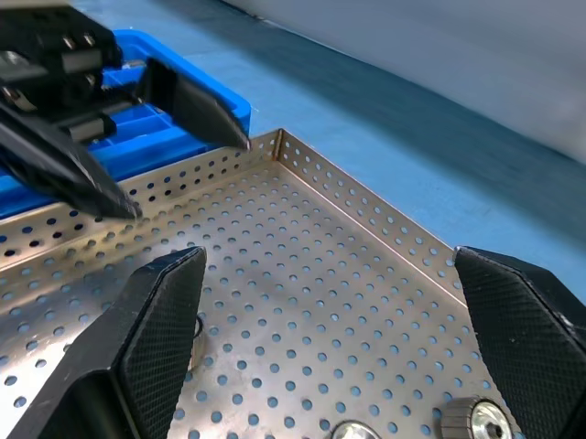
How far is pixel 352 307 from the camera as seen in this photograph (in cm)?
26.3

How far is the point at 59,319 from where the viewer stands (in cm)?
22.5

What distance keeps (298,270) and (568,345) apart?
0.734 feet

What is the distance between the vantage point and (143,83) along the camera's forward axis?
185 mm

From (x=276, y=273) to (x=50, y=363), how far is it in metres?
0.153

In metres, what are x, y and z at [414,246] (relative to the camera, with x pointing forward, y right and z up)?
(0.297, 0.104, -0.023)

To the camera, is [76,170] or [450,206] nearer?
[76,170]

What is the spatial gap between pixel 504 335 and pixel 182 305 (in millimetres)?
71

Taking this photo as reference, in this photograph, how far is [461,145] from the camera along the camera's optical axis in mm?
462

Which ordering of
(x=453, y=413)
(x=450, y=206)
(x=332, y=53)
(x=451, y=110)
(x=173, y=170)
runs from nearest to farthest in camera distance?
1. (x=453, y=413)
2. (x=173, y=170)
3. (x=450, y=206)
4. (x=451, y=110)
5. (x=332, y=53)

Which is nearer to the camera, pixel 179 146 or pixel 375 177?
pixel 179 146

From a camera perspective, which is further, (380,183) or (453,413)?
(380,183)

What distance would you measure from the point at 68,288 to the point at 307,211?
0.197 meters

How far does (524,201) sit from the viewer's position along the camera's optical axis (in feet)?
1.283

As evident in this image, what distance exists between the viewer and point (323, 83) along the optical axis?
54.2cm

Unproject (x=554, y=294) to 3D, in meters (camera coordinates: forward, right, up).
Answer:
(0.069, 0.052, -0.015)

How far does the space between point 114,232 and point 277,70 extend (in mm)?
386

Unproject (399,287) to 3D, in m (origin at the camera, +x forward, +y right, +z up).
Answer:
(0.283, 0.087, -0.055)

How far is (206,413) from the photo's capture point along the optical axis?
198mm

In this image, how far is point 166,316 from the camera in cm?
7.2

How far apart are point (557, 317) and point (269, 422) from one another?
0.178 metres

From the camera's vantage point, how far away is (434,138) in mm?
465

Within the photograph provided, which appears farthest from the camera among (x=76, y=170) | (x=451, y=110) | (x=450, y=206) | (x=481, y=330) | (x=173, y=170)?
(x=451, y=110)
